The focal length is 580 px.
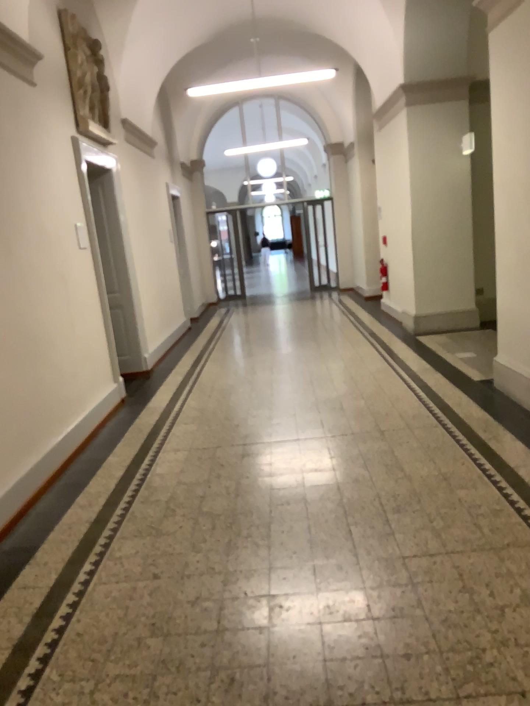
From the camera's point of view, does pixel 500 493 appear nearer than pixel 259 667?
No

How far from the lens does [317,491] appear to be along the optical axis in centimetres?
335

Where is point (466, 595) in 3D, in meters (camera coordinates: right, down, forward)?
(0.80, 0.97, 2.30)

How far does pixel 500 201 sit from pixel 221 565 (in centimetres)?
336

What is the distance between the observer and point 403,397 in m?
4.86

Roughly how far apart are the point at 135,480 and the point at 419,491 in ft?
5.85

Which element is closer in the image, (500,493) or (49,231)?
(500,493)

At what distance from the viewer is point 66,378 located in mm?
4426

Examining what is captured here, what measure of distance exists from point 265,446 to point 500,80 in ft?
10.2

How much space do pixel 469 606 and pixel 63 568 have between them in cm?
183

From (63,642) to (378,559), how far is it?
1.35 meters

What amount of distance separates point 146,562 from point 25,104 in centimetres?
326

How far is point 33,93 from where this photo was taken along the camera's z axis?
424cm

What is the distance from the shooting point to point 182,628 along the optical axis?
227 cm

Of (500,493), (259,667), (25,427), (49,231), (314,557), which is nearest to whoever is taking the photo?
(259,667)

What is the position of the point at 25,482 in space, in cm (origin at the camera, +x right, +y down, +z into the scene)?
(-147, 80, 353)

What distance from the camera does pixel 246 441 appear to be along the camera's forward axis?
424cm

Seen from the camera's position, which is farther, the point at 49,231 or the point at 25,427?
the point at 49,231

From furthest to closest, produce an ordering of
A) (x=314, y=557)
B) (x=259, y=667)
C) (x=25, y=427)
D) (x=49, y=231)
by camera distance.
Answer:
1. (x=49, y=231)
2. (x=25, y=427)
3. (x=314, y=557)
4. (x=259, y=667)

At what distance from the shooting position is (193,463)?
393 cm

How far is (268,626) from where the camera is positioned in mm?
2240

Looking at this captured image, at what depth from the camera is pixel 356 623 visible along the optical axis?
7.23 feet

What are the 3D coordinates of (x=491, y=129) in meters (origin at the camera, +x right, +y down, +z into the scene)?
(1.72, -1.69, 4.43)
